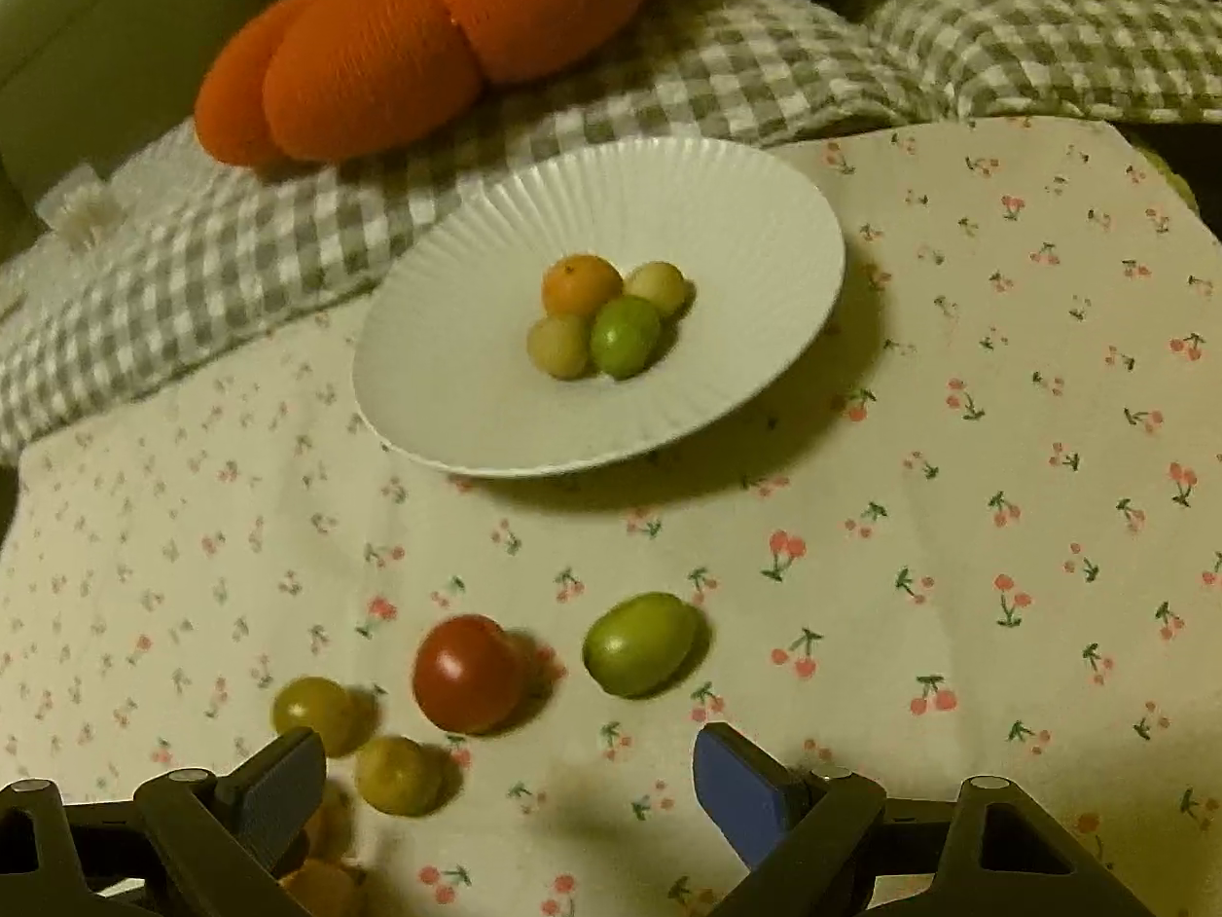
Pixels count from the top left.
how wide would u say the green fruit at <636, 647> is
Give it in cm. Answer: Somewhere near 3.5 centimetres.
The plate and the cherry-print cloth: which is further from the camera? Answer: The plate is the more distant one.
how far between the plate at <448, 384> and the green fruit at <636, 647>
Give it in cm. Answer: 15.2 centimetres or so.
